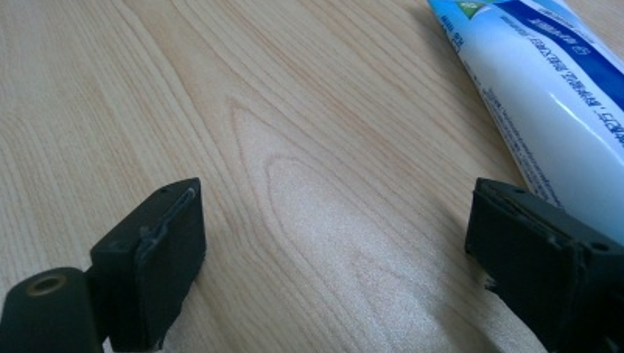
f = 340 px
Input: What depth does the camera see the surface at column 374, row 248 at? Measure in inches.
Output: About 4.0 in
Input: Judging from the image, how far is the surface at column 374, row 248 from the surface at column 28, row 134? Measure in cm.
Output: About 13.1 cm
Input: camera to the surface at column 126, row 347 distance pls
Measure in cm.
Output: About 6.3 cm
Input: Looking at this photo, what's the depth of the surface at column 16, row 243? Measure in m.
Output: About 0.102 m
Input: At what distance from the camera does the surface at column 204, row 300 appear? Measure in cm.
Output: About 9.5 cm
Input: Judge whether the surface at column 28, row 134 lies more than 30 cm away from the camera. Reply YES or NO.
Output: NO
